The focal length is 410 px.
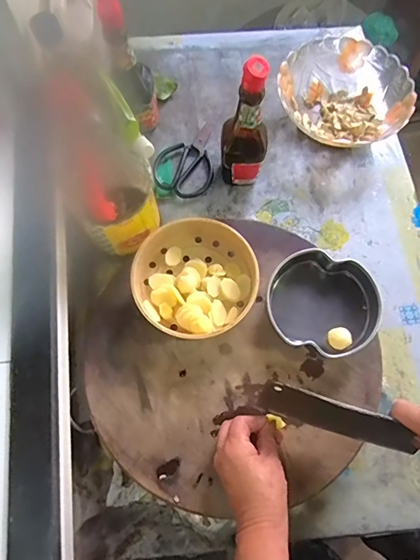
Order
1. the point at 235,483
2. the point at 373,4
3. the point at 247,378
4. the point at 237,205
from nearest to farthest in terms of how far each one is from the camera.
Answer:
the point at 235,483, the point at 247,378, the point at 237,205, the point at 373,4

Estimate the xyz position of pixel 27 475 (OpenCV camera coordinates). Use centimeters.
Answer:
(-17.0, 18.2, 38.2)

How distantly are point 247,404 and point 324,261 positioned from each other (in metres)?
0.214

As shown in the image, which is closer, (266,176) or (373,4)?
(266,176)

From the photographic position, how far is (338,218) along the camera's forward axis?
66.1 cm

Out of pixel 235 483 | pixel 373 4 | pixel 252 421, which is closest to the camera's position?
pixel 235 483

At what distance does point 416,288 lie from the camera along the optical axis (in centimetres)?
62.3

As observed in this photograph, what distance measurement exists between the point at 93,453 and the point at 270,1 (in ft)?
4.729

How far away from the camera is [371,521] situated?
514 mm

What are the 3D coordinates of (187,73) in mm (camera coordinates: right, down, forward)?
(-41, -385, 763)

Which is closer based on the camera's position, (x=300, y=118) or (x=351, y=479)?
(x=351, y=479)

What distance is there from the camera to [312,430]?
0.494 meters

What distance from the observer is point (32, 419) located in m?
0.397

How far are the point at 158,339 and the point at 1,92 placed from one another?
1.136 ft

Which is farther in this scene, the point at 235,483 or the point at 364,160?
the point at 364,160

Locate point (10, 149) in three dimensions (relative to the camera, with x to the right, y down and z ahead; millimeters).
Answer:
(-240, -157, 493)

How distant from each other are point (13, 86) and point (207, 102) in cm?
36.1

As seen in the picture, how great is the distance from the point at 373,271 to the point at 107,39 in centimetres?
50.2

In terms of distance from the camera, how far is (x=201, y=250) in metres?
0.575

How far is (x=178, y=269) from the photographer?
1.850ft

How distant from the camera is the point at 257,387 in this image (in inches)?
20.33

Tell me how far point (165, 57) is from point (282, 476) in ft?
2.390

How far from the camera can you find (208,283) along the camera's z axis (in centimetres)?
54.5
